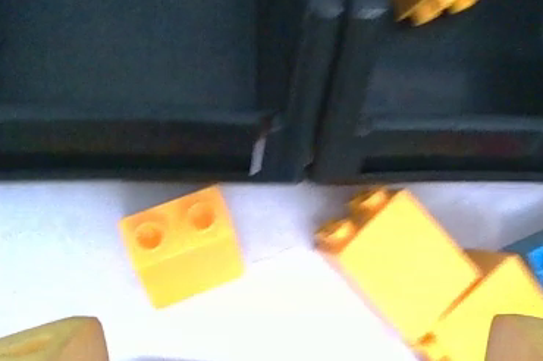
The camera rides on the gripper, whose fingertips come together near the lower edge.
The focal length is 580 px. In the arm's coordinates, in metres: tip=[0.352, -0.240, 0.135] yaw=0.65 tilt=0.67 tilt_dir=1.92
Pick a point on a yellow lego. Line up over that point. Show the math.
Yellow lego: at (179, 244)
Spot straight below the gripper: (222, 291)
Gap right in the image ≈ -0.014 m
Gap up in the image ≈ 0.016 m
Image right, in the arm's axes = (cos(yaw), sin(yaw)) = (cos(0.65), sin(0.65)) = (0.796, 0.605)
Image up, in the arm's axes = (-sin(yaw), cos(yaw)) = (-0.605, 0.796)
Move = gap right × image right + gap up × image up = -0.014 × (0.796, 0.605) + 0.016 × (-0.605, 0.796) = (-0.021, 0.004) m
New position = tip + move = (0.352, -0.240) + (-0.021, 0.004) = (0.331, -0.236) m
Length of the move = √((-0.021)² + 0.004²) = 0.021 m
Lined up before the move (within 0.02 m)? 0.021 ≥ 0.02, so no
